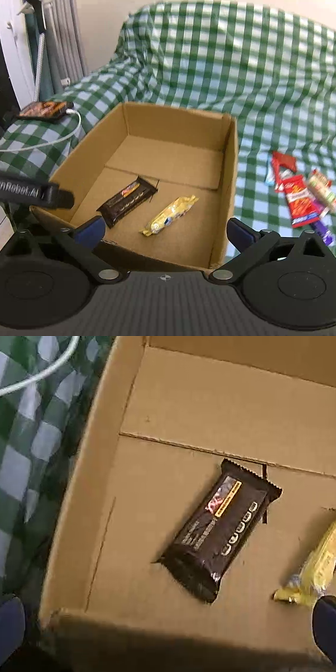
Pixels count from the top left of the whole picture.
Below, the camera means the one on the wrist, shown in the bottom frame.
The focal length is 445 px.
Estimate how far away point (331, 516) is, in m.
0.372
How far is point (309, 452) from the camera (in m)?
0.409
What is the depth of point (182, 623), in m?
0.304
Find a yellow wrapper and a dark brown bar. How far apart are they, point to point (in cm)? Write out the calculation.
Yellow wrapper: at (329, 552), depth ≈ 31.8 cm
Dark brown bar: at (220, 530), depth ≈ 33.1 cm
Offset in the image plane ≈ 8.4 cm
Depth offset = 33.1 - 31.8 = 1.3 cm
Straight-line distance = sqrt(offset in the image plane^2 + depth offset^2) = sqrt(8.4^2 + 1.3^2) = 8.5 cm
